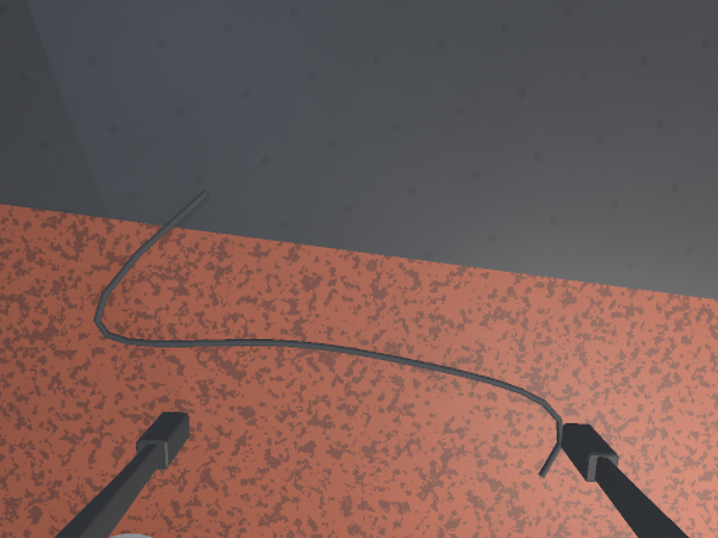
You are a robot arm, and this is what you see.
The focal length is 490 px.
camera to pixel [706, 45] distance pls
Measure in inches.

10.8

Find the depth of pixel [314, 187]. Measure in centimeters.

26.6

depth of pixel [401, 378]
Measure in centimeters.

27.2

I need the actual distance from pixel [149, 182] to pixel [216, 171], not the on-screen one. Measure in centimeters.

3.6

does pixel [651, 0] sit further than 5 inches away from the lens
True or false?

true

